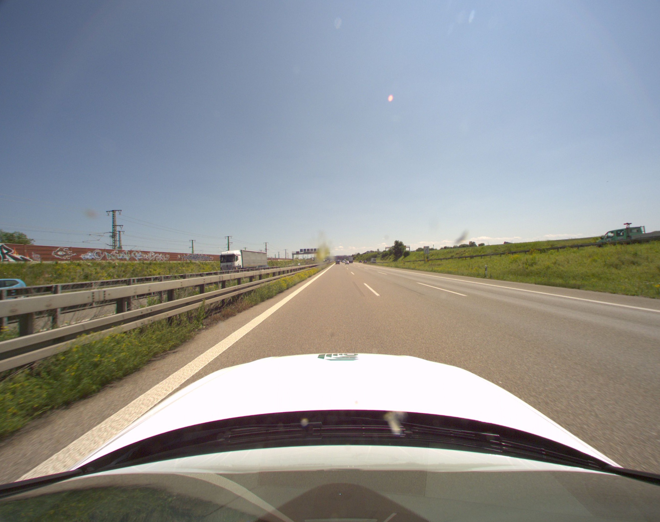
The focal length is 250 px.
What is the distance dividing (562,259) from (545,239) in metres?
27.4

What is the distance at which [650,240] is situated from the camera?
62.3ft

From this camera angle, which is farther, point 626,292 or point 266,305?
point 626,292

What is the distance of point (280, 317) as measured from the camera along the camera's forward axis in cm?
667

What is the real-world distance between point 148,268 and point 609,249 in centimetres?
6184

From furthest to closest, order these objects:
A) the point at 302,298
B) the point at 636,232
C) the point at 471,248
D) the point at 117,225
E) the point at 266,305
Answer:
the point at 471,248 > the point at 117,225 > the point at 636,232 > the point at 302,298 > the point at 266,305

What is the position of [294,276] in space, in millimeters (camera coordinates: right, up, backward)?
(-2768, -1157, -17208)

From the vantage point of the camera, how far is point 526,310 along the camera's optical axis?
7.24 meters

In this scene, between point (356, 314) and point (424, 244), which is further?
point (424, 244)

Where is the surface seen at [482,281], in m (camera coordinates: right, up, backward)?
(10.15, -1.50, -16.94)

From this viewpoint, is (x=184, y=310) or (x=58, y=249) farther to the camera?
(x=58, y=249)

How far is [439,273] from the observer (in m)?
27.3

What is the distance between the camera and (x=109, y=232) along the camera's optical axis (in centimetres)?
5135

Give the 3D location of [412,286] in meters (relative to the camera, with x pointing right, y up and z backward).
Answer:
(4.46, -1.54, -14.13)

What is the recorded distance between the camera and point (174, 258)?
56727 mm

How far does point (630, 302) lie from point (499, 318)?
6253 mm

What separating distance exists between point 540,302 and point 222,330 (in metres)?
10.2

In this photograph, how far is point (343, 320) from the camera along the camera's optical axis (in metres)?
6.30

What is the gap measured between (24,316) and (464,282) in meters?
18.6

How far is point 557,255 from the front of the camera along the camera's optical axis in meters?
24.6

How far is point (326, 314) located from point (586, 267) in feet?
76.6

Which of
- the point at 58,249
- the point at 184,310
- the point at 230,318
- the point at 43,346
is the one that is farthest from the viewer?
the point at 58,249

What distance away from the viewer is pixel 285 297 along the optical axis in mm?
10467
